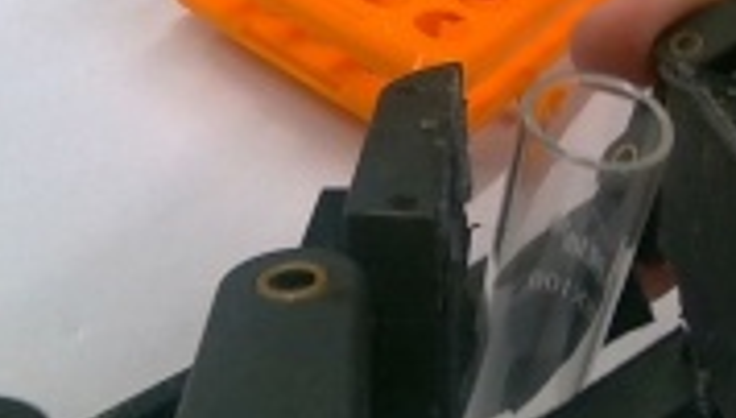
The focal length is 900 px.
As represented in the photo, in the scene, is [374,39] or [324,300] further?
[374,39]

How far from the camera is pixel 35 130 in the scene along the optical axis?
0.296 m

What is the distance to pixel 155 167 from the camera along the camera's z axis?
0.289m

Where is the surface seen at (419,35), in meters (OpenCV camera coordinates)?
(0.016, -0.052, 0.267)

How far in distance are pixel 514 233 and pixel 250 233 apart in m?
0.181

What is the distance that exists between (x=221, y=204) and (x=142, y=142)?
3.7 cm

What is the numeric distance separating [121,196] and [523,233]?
202 mm

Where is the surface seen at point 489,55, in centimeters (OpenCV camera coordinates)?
(3.8, -4.7, 27.1)

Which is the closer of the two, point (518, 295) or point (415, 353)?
point (415, 353)

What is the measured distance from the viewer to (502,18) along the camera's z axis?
10.91 inches

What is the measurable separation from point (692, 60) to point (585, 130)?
3.8 cm

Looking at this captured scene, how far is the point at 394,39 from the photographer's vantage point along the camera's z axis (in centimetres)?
26.5

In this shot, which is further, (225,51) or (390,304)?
(225,51)

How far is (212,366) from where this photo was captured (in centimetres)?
6.5

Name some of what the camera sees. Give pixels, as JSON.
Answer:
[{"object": "clear glass test tube", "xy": [556, 254]}]

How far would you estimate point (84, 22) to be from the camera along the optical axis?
334 mm

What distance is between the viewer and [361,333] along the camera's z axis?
69 mm

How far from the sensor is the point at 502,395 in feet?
0.361
